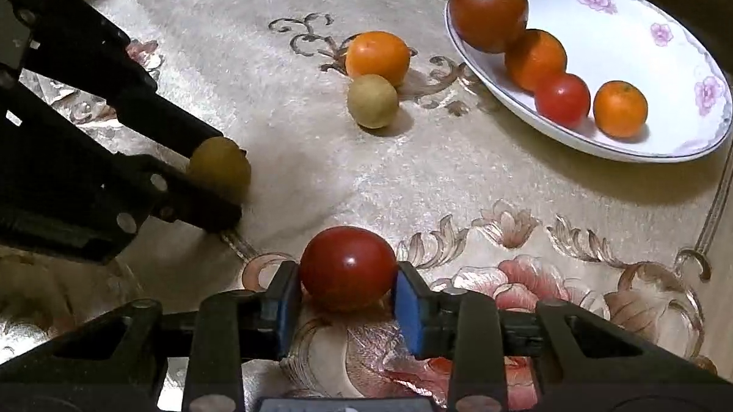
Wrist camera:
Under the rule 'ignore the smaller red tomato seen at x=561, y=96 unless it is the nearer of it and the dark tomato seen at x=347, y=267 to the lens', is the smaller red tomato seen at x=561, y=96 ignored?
yes
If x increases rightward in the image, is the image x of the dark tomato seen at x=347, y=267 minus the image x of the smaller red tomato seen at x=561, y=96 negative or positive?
negative
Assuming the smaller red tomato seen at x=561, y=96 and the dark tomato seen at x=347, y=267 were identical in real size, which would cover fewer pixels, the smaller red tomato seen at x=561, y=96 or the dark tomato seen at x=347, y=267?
the smaller red tomato
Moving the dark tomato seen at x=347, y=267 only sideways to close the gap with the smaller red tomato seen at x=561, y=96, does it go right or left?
right
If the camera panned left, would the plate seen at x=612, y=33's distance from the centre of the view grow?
yes
